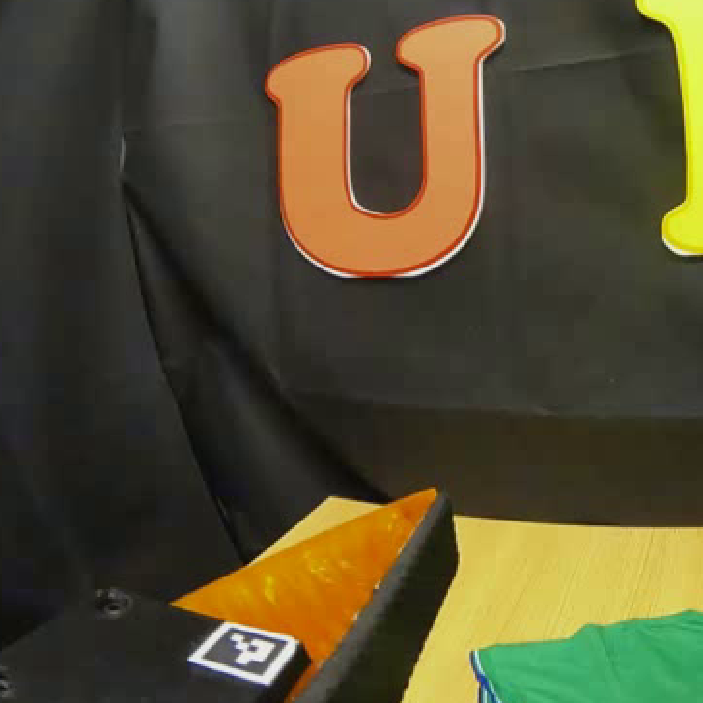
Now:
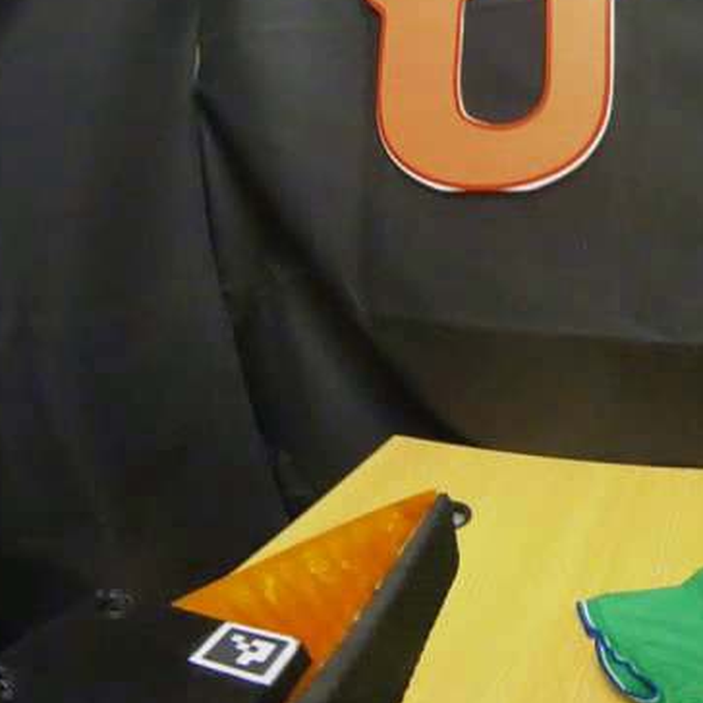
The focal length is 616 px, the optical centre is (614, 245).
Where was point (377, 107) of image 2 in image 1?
[280, 197]
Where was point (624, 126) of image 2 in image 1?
[499, 210]
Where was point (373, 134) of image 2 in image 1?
[279, 223]
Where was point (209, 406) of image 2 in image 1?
[163, 473]
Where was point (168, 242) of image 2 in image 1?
[112, 324]
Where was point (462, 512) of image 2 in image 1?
hidden
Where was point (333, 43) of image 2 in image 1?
[240, 133]
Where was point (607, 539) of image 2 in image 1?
[508, 597]
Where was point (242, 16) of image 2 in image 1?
[159, 107]
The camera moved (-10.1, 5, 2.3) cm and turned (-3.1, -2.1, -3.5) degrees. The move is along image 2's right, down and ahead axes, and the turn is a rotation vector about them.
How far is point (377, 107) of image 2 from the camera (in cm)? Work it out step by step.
Same point in image 1: (280, 197)
Lens distortion: too large to triangulate
Estimated depth ≈ 64.5 cm
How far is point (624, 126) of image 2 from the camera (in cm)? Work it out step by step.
Same point in image 1: (499, 210)
Lens distortion: too large to triangulate
Estimated depth ≈ 58.0 cm
